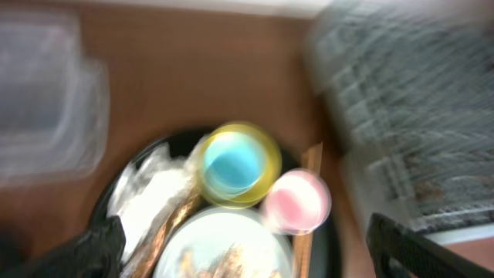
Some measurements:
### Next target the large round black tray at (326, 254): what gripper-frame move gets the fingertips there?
right: 12.3 cm, then down: 25.8 cm, then forward: 19.9 cm

